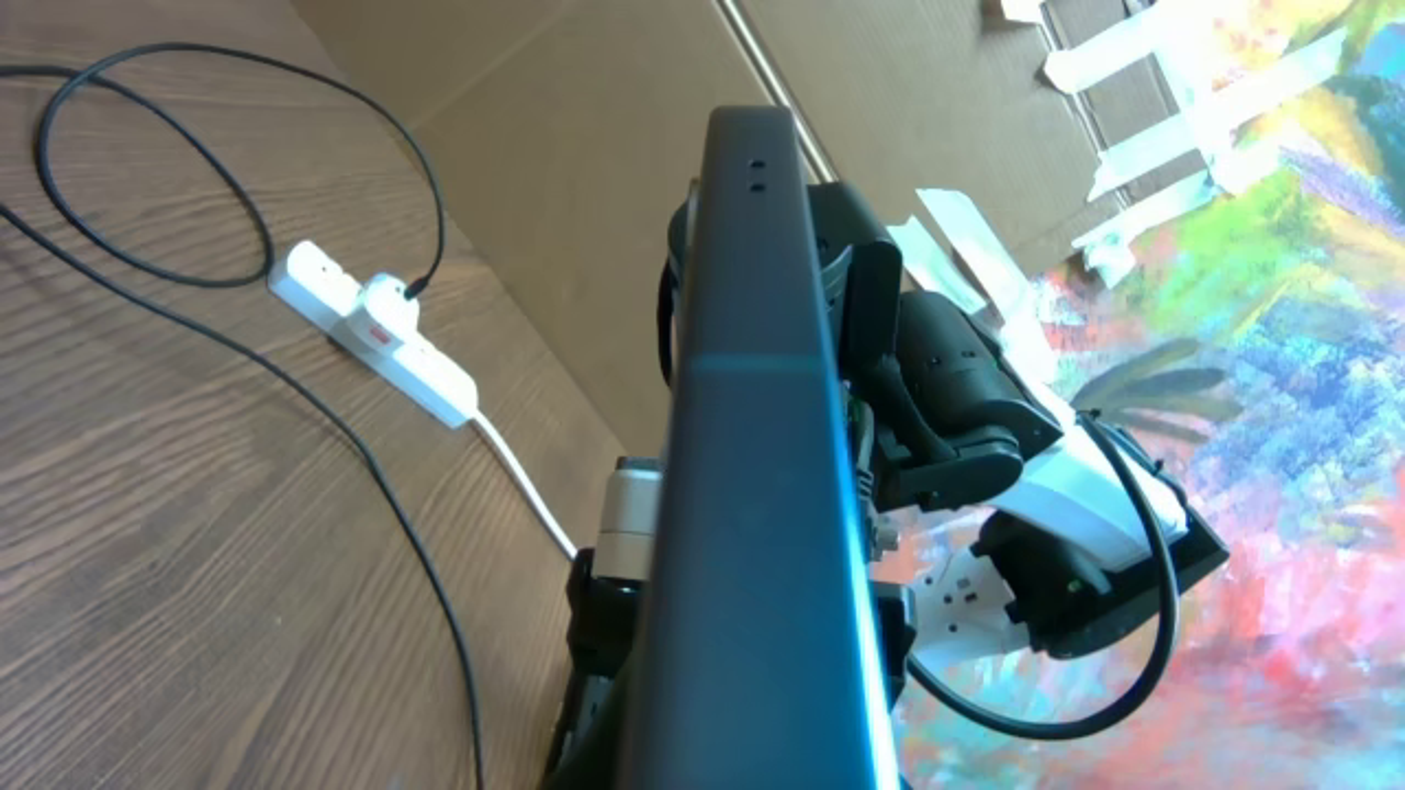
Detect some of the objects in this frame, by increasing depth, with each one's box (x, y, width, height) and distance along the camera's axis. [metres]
white power strip: [268, 241, 211, 187], 0.562 m
white plug adapter: [345, 272, 74, 81], 0.575 m
white tape strip: [1089, 29, 257, 173], 0.834 m
white tape strip: [1045, 0, 162, 94], 0.848 m
brown cardboard sheet: [294, 0, 872, 454], 0.896 m
white tape strip: [1074, 143, 206, 144], 0.916 m
colorful abstract painting: [896, 0, 509, 790], 0.961 m

